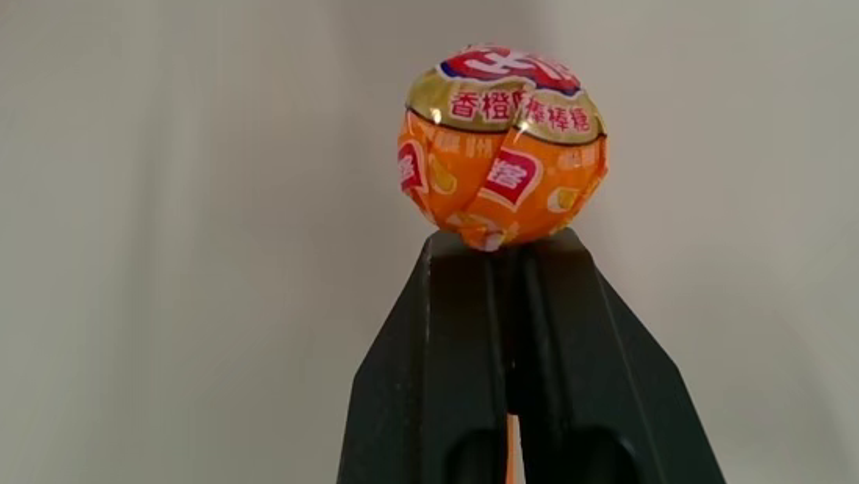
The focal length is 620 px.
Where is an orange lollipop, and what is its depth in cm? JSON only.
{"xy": [501, 155], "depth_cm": 7.3}
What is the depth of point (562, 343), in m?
0.065
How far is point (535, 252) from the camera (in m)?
0.079
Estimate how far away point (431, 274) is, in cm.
7.5
